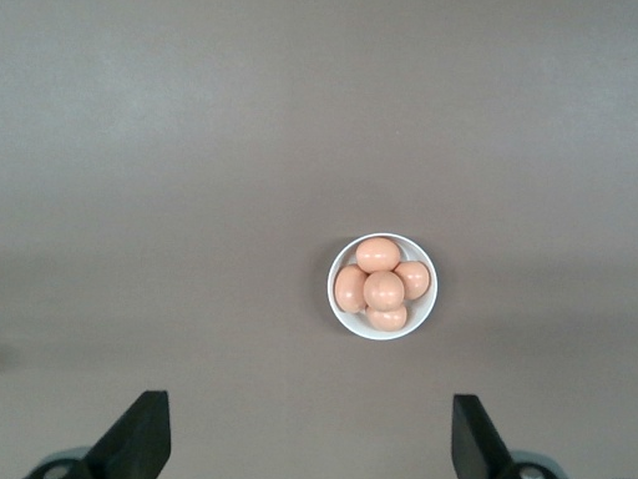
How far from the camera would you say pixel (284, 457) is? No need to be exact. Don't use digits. Twenty-four inches
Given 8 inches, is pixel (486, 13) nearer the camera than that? No
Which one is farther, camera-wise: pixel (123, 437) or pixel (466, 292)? Pixel (466, 292)
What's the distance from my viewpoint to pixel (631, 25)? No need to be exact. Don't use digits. Twenty inches
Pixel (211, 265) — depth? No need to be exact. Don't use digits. Twenty-three inches
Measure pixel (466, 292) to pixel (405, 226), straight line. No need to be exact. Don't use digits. Four inches
